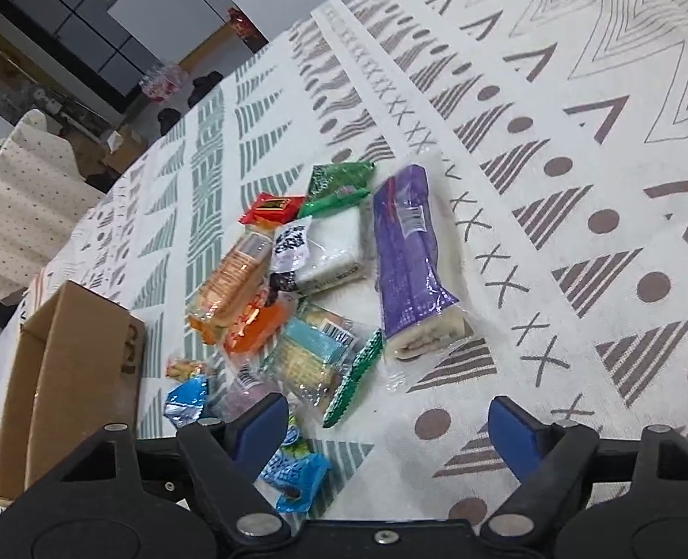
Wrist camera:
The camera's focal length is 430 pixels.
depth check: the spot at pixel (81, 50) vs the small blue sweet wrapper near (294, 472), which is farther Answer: The spot at pixel (81, 50) is further away.
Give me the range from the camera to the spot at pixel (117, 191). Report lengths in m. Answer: The depth is 0.683 m.
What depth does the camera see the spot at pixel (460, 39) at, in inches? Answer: Around 13.0 in.
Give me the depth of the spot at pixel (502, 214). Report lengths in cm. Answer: Depth: 23.0 cm.
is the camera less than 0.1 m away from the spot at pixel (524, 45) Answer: no
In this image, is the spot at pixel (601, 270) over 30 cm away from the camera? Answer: no
